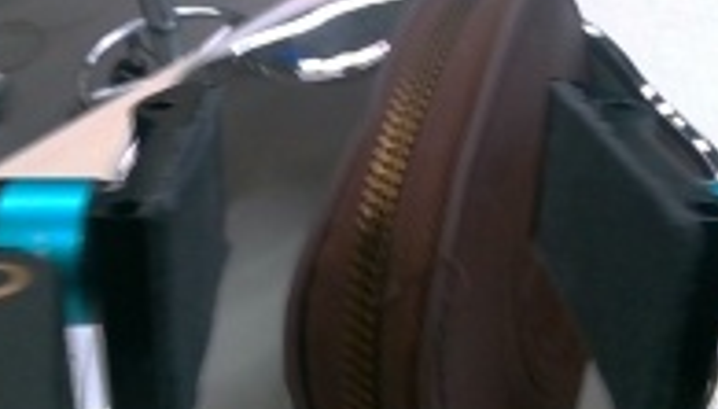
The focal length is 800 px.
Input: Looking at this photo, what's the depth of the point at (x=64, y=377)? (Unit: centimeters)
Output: 6
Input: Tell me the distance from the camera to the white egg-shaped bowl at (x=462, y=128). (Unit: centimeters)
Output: not in view
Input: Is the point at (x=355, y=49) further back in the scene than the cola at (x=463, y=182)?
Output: not in frame
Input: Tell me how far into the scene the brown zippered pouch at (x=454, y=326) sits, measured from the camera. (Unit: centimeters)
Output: 11
